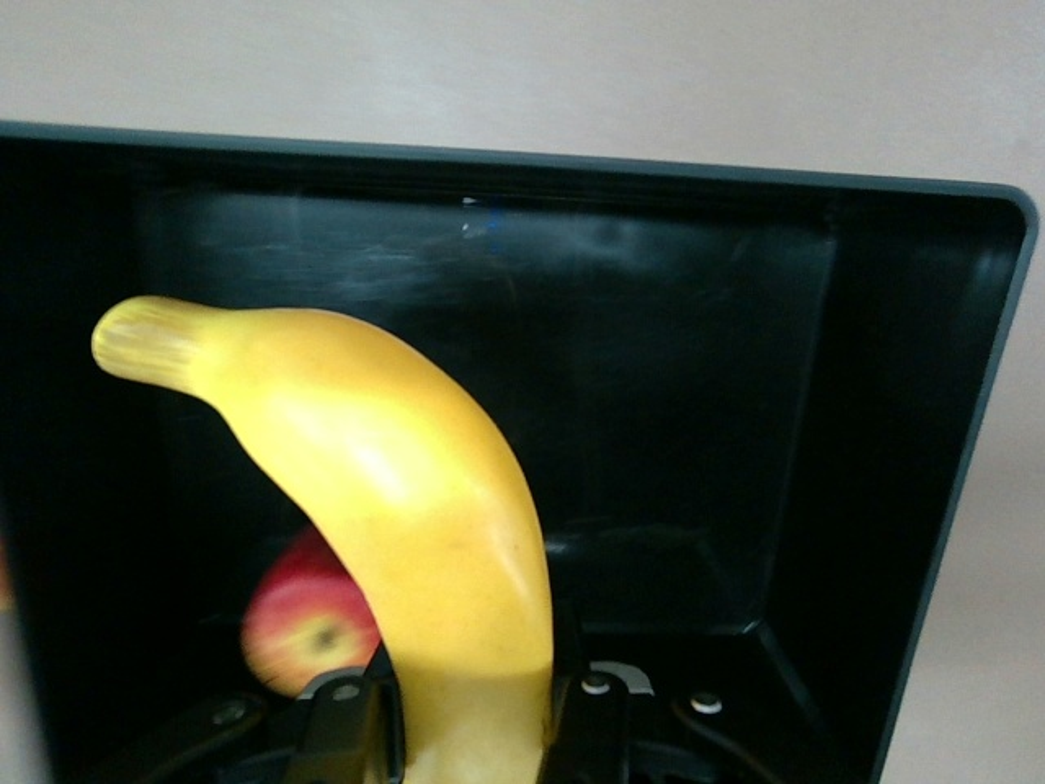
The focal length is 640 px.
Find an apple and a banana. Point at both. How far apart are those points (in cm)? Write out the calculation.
Apple: at (302, 629), depth ~ 25.6 cm
Banana: at (409, 523), depth ~ 11.4 cm
Difference in the image plane ~ 10.0 cm
Depth difference = 25.6 - 11.4 = 14.2 cm
Straight-line distance = sqrt(difference in the image plane**2 + depth difference**2) = sqrt(10.0**2 + 14.2**2) = 17.4 cm
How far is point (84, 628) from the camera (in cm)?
24.4
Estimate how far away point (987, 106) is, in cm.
26.6
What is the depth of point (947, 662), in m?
0.356
